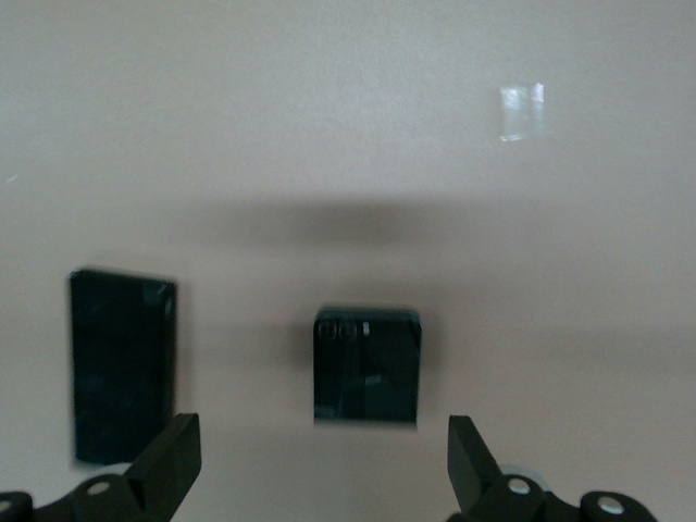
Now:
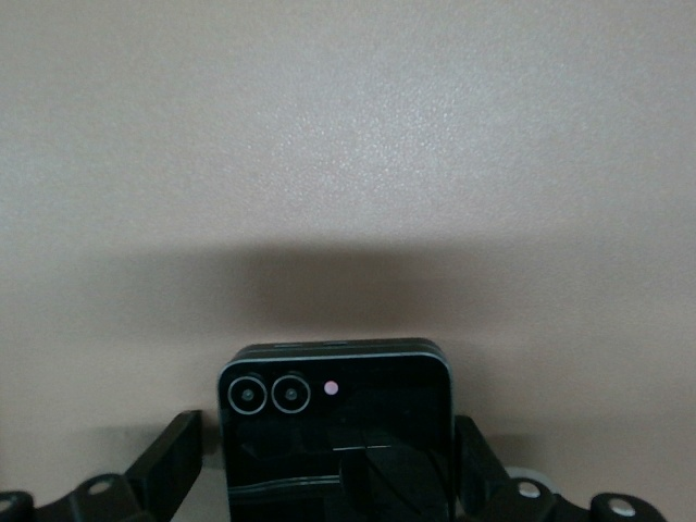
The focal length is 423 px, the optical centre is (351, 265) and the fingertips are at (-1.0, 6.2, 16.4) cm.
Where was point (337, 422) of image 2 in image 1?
[368, 348]
